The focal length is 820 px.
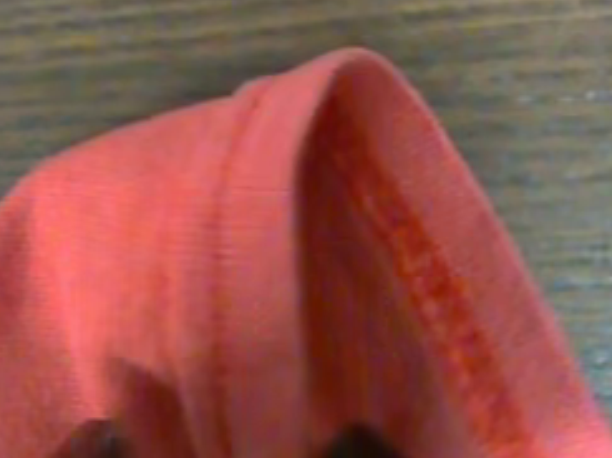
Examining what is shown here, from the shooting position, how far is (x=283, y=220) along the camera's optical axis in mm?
86

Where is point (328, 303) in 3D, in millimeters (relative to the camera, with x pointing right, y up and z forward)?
(2, -8, 92)

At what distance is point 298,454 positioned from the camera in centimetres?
8.4

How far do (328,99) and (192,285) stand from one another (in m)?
0.025

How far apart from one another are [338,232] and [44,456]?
0.144 ft

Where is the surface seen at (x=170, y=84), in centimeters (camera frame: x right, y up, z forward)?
(-1.7, 1.8, 10.2)

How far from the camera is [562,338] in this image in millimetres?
99

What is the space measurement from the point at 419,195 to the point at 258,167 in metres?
0.019

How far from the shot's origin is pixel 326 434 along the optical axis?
0.293ft

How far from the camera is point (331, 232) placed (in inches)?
3.63

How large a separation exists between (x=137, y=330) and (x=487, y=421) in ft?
0.131

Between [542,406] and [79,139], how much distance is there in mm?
64

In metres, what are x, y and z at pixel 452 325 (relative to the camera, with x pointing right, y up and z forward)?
(0.016, -0.011, 0.093)

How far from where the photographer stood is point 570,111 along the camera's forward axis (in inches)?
3.89

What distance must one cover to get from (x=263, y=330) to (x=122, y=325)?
0.017 meters

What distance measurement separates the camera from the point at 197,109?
0.329ft

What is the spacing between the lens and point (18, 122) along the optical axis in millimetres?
104

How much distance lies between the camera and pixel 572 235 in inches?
3.92
